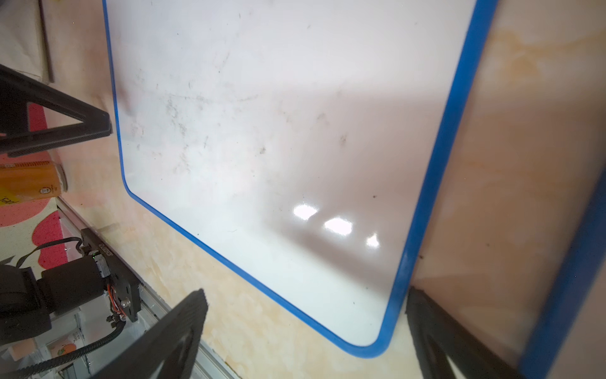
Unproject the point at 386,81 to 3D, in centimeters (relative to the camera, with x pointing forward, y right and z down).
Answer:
(8.8, 3.5, -4.0)

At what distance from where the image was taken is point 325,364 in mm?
135

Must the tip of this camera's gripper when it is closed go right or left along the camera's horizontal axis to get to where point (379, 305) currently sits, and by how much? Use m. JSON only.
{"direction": "right", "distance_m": 0.039}

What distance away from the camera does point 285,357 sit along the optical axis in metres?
0.15

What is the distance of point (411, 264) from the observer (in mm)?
97

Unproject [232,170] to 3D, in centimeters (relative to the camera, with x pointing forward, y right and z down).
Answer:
(14.7, -4.9, -1.0)

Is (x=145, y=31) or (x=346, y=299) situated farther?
(x=145, y=31)

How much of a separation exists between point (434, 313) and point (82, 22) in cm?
40.1

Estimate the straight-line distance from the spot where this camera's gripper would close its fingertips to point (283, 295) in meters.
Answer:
0.05

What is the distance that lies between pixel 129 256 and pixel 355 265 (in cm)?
31.8

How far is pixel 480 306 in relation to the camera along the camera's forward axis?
0.09 metres

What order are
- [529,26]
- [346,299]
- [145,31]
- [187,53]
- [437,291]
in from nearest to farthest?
[529,26] → [437,291] → [346,299] → [187,53] → [145,31]

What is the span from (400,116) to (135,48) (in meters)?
0.23

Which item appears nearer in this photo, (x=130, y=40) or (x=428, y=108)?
(x=428, y=108)

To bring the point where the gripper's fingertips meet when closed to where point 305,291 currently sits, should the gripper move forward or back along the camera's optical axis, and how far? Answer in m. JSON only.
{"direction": "forward", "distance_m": 0.038}

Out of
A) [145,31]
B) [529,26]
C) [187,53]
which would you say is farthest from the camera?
[145,31]

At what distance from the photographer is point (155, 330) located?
2.90 inches

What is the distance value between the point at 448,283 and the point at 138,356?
11.5cm

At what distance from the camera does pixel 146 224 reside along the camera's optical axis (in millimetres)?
238

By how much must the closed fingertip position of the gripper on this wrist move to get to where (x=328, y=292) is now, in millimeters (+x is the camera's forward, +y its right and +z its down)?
(29, 15, 8)

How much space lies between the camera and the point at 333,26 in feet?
0.31

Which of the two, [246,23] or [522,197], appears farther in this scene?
[246,23]

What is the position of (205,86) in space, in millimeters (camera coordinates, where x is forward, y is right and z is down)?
(146, -67, -64)

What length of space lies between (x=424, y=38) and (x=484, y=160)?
48mm

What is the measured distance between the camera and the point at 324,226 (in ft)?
0.38

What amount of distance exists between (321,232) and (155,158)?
7.01 inches

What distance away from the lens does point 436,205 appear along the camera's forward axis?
88 mm
